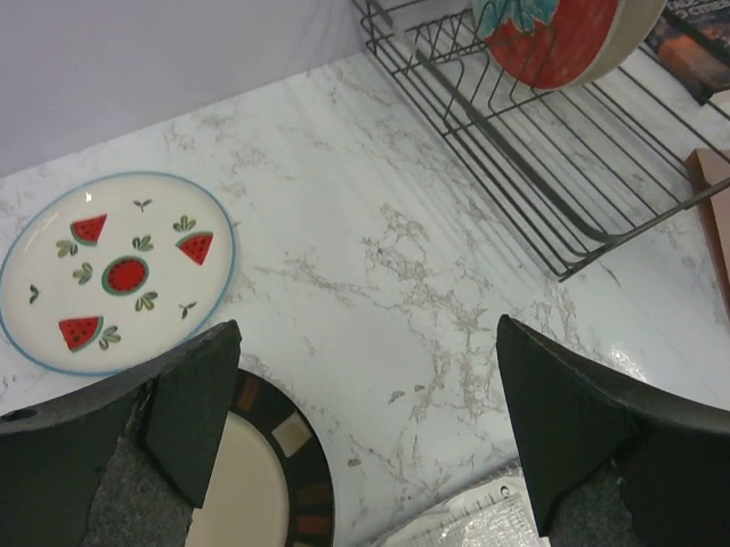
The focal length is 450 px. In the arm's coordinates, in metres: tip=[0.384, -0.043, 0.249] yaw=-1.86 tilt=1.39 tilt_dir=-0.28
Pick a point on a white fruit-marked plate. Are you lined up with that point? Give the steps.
White fruit-marked plate: at (122, 267)
Where the gripper would land if it went straight down: (373, 443)
Error right in the picture ≈ -0.232 m
Error up in the picture ≈ 0.151 m
Picture right, in the arm's axes = (cos(yaw), sin(yaw)) = (cos(-1.86), sin(-1.86)) = (-0.285, -0.958)
Picture up, in the arm's axes = (-sin(yaw), cos(yaw)) = (0.958, -0.285)
Move = error right · picture right + error up · picture up = -0.232 · (-0.285, -0.958) + 0.151 · (0.958, -0.285) = (0.211, 0.179) m
Target = tip + move = (0.384, -0.043) + (0.211, 0.179) = (0.595, 0.136) m
Length of the move = √(0.211² + 0.179²) = 0.277 m
Lined up (within 0.02 m)? 0.277 ≥ 0.02, so no
